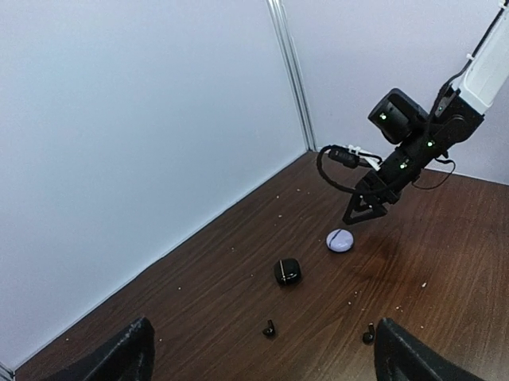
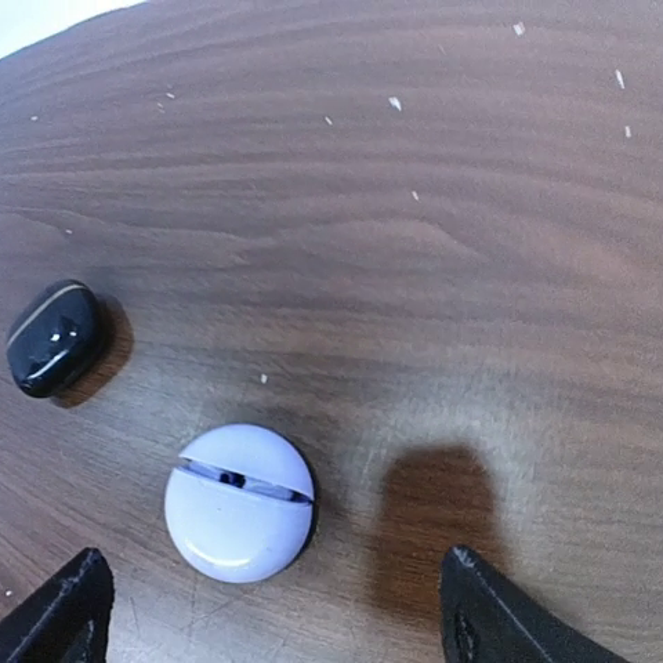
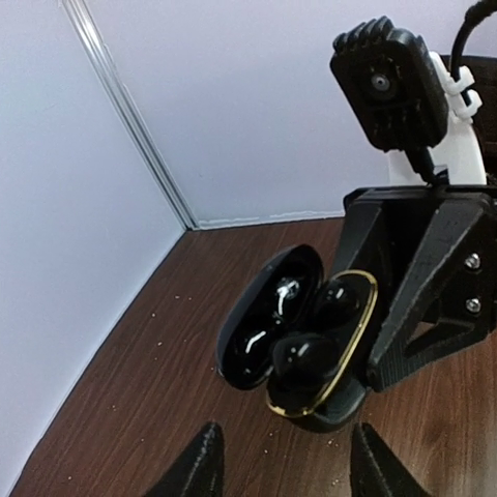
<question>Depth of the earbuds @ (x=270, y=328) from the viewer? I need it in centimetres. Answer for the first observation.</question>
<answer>37.2 cm</answer>
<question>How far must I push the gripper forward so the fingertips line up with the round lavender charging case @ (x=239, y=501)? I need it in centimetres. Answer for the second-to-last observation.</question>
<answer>3.8 cm</answer>
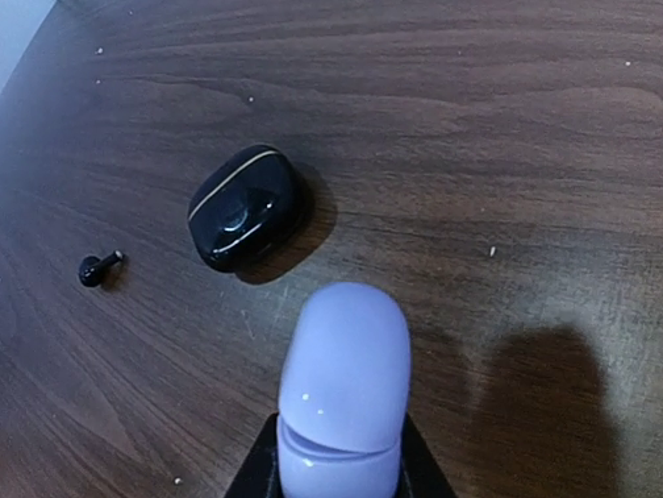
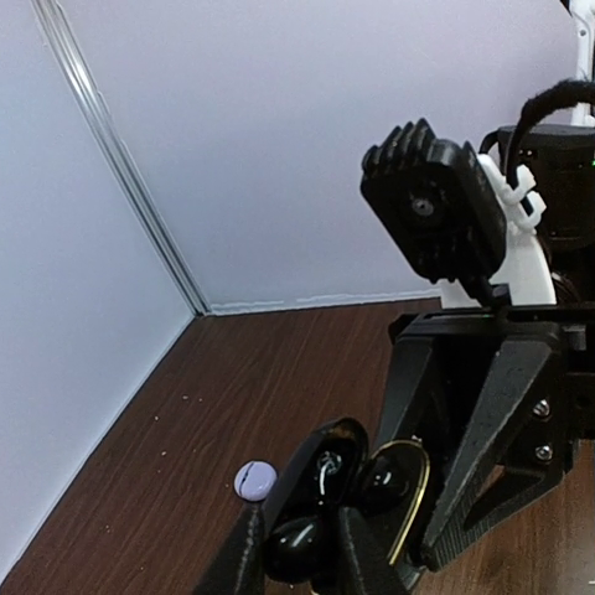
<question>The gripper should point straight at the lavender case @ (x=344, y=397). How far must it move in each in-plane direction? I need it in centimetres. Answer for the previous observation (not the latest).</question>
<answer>Right: 0.1 cm / up: 3.1 cm</answer>
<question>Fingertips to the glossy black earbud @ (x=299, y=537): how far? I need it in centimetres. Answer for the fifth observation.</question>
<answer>0.8 cm</answer>
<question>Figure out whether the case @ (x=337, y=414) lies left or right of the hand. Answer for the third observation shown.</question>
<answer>Right</answer>
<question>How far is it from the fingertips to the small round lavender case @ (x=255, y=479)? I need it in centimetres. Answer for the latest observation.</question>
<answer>38.0 cm</answer>
